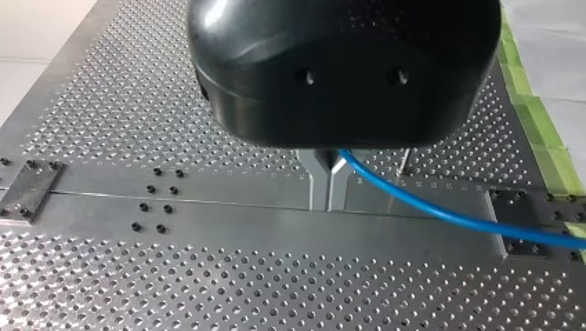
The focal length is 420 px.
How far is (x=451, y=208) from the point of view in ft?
1.79

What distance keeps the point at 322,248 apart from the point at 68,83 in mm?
513

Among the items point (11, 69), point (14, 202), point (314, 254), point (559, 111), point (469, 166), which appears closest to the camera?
point (314, 254)

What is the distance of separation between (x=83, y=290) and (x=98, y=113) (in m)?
0.30

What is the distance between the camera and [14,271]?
47.5 cm

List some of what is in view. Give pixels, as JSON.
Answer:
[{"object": "cable", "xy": [416, 200]}]

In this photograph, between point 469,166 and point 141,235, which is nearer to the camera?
point 141,235

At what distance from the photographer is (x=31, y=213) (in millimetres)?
520

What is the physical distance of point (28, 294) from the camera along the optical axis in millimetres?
457

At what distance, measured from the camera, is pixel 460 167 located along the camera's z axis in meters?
0.59

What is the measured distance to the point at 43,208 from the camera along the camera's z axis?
0.53 metres

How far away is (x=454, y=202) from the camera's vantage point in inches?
21.77

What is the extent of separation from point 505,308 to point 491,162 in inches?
8.82

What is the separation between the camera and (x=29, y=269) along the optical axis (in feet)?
1.56

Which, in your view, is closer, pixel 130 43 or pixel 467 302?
pixel 467 302

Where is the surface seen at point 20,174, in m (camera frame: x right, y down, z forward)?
(-0.369, -0.005, 0.560)

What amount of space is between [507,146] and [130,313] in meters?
0.55

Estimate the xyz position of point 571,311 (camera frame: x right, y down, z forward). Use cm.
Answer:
(29.8, 14.5, 45.8)
